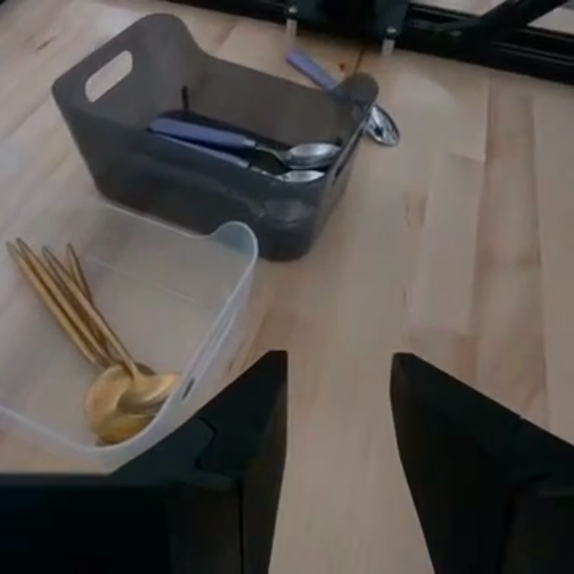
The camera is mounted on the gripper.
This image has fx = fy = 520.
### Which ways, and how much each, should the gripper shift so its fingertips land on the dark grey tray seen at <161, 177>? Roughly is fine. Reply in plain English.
Should be 0.10 m to the left, 0.01 m up and 0.26 m forward.

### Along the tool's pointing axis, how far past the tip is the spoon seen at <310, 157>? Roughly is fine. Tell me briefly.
Approximately 0.33 m.

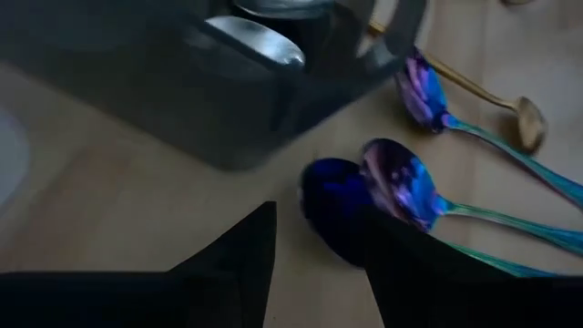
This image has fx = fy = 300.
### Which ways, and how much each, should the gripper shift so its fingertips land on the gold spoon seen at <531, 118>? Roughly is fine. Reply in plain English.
Should be 0.14 m to the right, 0.02 m up and 0.09 m forward.

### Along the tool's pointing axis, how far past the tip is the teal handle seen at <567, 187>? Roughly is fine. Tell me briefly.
Approximately 0.08 m.

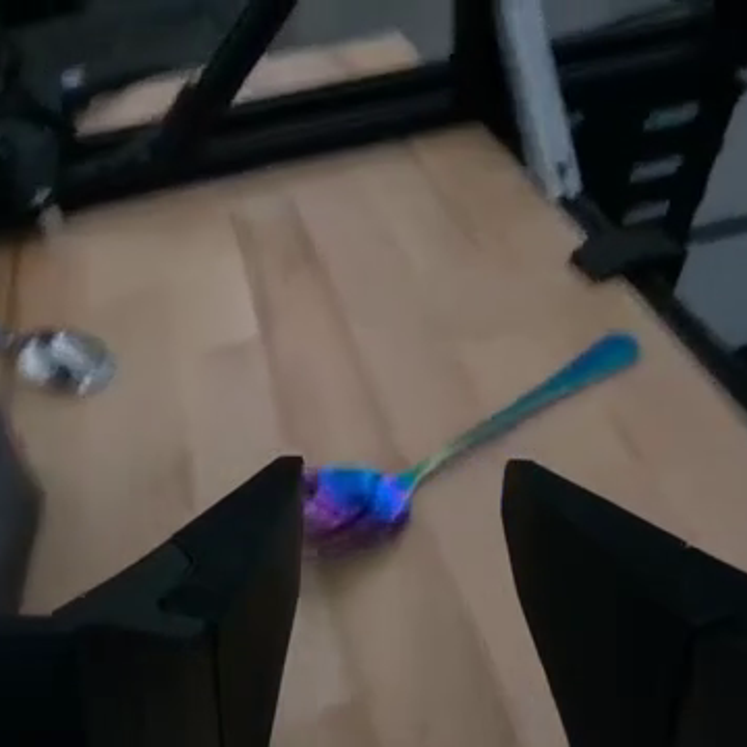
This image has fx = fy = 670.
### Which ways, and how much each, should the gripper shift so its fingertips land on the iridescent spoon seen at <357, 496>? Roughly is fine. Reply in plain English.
Should be 0.01 m to the left, 0.08 m down and 0.13 m forward.

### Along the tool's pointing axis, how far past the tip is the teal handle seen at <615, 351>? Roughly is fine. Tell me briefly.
Approximately 0.21 m.

